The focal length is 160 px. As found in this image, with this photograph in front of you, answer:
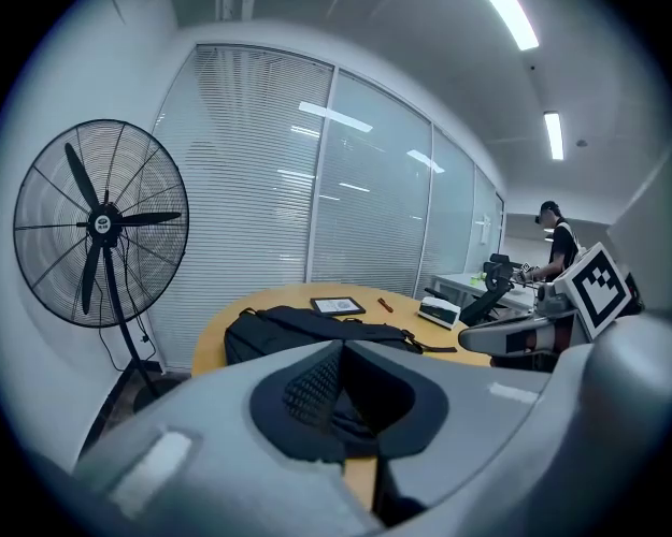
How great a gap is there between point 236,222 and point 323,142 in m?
0.74

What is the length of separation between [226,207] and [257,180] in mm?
230

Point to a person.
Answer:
[556,249]

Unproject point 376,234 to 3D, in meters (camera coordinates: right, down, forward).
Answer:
(0.315, -0.261, 1.212)

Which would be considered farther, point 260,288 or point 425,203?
point 425,203

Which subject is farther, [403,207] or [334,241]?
[403,207]

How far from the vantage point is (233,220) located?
0.80 metres

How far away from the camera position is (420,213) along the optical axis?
53.76 inches

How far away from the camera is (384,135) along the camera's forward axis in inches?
40.87

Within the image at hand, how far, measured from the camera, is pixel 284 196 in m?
0.88

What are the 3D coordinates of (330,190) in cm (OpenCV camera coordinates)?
(-3.6, -50.6, 98.8)

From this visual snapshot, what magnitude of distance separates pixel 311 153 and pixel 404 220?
3.002 feet

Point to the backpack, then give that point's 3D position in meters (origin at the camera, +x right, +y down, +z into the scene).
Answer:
(303, 323), at (-0.090, 0.155, 0.438)

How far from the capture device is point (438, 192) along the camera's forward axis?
55.92 inches

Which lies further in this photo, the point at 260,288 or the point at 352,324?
the point at 260,288

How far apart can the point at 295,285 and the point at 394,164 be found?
3.908ft

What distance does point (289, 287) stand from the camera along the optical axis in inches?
34.25

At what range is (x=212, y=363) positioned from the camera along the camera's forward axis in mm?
290

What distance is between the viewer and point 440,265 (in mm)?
1685
